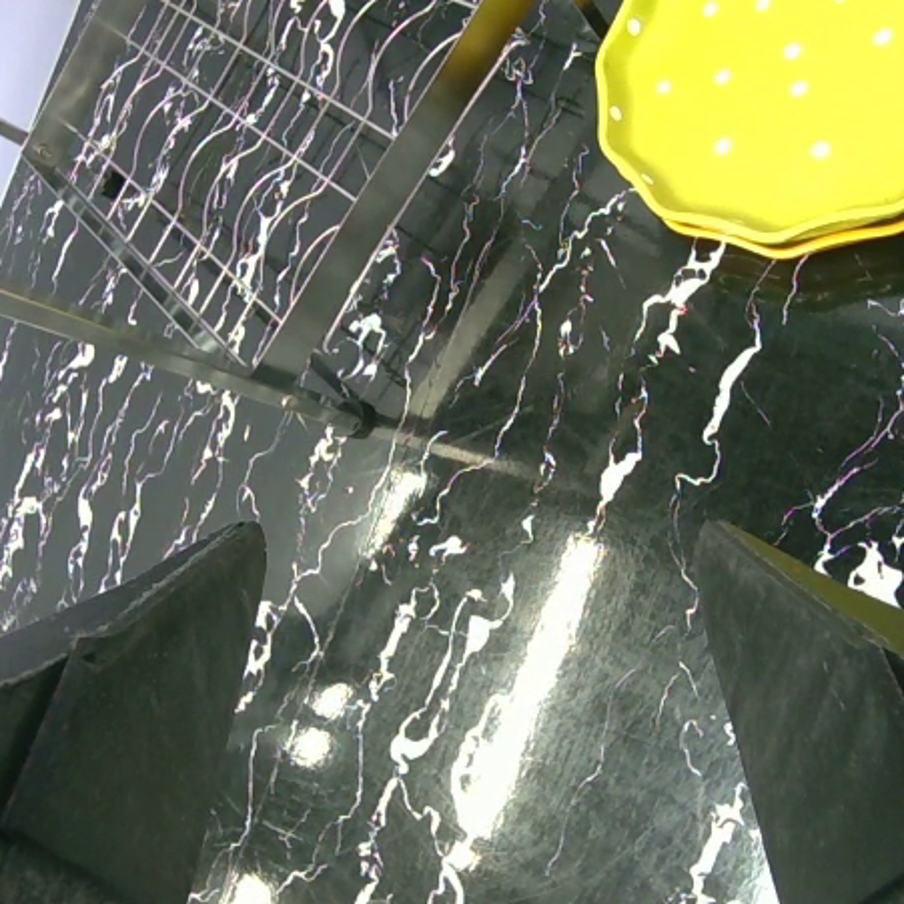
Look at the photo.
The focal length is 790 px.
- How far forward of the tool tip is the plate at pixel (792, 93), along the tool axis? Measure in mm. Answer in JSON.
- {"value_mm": 258}
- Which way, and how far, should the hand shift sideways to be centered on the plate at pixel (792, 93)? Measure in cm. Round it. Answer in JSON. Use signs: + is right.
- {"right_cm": 14}
